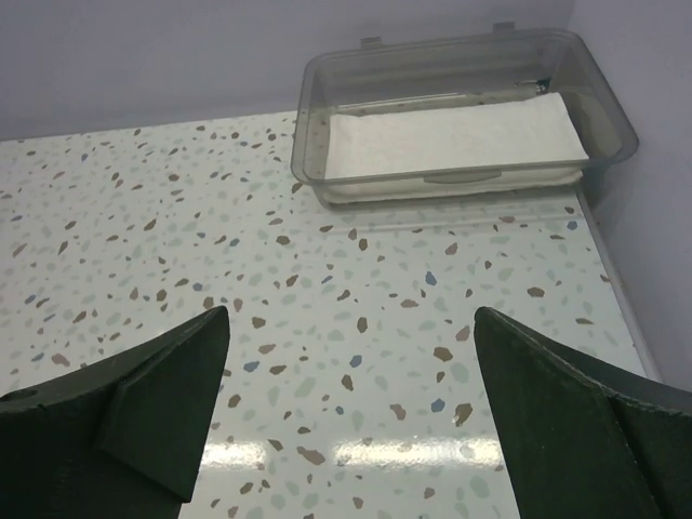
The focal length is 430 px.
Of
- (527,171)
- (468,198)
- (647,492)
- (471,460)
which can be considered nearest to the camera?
(647,492)

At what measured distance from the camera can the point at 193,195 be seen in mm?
670

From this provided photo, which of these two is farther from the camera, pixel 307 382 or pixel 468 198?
pixel 468 198

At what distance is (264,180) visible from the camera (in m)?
0.670

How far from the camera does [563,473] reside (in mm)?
86

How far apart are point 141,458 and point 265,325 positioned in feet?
1.429

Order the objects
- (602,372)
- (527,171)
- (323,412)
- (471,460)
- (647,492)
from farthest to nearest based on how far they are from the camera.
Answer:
1. (527,171)
2. (323,412)
3. (471,460)
4. (602,372)
5. (647,492)

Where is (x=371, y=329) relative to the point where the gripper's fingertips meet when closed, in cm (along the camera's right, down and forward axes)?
(2.1, 5.6, 34.8)

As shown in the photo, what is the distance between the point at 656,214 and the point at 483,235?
0.628 feet

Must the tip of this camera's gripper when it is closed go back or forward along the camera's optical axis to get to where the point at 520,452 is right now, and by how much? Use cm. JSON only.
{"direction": "back", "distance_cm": 4.1}

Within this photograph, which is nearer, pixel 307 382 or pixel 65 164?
pixel 307 382

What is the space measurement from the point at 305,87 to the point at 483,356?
60.7cm

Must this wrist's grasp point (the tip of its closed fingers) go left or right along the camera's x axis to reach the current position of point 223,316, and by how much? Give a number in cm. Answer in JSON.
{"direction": "left", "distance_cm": 4.3}

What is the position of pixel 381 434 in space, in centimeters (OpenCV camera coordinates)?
(2.7, 17.0, 42.9)

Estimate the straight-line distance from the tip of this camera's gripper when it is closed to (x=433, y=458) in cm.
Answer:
32.0

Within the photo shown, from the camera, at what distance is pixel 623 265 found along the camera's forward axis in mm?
548

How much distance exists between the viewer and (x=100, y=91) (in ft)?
2.566

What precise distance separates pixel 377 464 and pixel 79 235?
56.1 cm

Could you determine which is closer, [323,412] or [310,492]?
[310,492]

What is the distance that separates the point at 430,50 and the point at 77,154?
65.7cm

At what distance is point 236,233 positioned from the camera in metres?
0.611

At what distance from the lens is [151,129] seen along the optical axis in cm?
78.9

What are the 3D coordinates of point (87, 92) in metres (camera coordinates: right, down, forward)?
(-0.500, -0.325, 0.785)

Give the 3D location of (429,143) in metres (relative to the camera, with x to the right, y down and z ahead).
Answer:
(0.113, -0.185, 0.641)

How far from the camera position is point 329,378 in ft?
1.538

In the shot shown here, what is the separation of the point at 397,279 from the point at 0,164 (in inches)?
30.99

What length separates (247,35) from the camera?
695 mm
